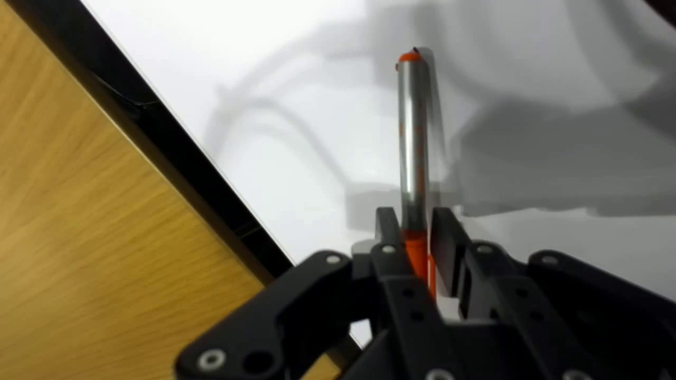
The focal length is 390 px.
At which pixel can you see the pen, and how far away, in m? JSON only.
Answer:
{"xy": [412, 131], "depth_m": 0.165}

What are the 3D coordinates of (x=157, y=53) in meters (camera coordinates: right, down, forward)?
(-0.093, -0.070, 0.196)

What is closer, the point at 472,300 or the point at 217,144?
the point at 472,300

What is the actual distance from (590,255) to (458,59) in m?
0.117

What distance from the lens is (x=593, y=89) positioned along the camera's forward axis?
15.4 cm

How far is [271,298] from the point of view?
10.3 centimetres

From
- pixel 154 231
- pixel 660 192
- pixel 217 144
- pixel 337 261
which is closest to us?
pixel 337 261

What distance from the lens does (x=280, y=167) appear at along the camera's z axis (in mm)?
211

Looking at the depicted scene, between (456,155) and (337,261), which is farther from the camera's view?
(456,155)

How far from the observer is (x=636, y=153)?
0.532ft

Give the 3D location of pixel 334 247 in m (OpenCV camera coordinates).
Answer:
(-0.005, 0.033, 0.230)

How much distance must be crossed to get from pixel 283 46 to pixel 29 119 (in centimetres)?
18.3

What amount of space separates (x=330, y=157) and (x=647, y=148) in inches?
5.43

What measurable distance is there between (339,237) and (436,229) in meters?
0.077

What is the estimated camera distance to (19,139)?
0.255 metres

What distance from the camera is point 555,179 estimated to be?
0.579 feet

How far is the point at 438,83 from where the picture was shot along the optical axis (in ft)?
0.555

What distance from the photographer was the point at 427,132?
0.170 m
